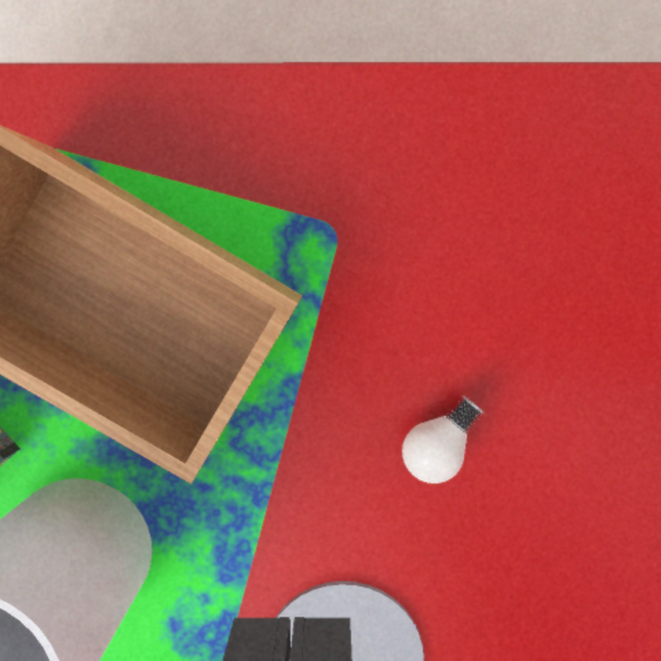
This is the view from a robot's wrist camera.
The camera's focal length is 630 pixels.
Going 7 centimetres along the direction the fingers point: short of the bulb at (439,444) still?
Yep.

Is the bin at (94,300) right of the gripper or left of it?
Left.

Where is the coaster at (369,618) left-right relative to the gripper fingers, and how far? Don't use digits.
Three centimetres to the right.

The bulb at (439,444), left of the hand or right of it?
Right.

